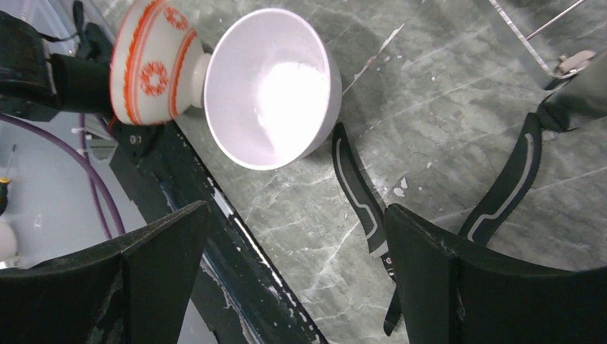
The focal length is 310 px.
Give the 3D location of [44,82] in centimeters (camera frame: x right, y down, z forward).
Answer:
(-24.7, -8.2, 28.6)

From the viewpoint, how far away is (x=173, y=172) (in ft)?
1.139

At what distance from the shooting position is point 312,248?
26.6 cm

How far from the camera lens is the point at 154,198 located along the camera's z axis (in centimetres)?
36.4

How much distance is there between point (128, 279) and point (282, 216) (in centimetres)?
19.9

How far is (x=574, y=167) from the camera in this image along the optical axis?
176 millimetres

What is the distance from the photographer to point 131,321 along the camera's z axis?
8.4 cm

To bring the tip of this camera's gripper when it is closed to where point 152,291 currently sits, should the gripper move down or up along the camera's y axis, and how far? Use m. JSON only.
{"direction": "down", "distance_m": 0.019}

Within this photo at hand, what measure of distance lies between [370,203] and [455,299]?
151mm

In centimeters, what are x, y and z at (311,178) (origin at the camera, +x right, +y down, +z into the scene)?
(0.2, 0.7, 26.2)

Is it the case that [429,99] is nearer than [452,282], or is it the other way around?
[452,282]

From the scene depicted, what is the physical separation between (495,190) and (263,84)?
0.192 m

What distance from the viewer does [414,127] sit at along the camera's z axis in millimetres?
218

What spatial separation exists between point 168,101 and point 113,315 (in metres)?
0.225

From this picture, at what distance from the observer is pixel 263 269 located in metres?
0.293

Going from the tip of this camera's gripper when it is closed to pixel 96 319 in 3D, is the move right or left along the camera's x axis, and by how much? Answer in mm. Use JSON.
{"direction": "left", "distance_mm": 43}

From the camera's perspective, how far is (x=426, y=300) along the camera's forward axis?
0.317 ft

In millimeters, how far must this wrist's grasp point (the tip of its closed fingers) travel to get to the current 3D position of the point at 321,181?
111

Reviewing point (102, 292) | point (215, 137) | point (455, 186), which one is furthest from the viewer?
point (215, 137)

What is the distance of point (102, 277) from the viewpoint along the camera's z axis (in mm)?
72

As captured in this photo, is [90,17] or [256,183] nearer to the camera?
[256,183]

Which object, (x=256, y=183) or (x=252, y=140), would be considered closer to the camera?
(x=252, y=140)

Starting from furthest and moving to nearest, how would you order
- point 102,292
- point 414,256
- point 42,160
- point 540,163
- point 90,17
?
point 42,160, point 90,17, point 540,163, point 414,256, point 102,292

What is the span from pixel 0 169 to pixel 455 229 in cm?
81.2

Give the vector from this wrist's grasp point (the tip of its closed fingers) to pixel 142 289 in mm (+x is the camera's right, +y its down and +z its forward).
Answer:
(-43, 16, -60)

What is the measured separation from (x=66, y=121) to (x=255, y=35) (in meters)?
0.391

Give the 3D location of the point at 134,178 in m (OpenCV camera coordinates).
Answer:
(-0.215, 0.009, 0.381)
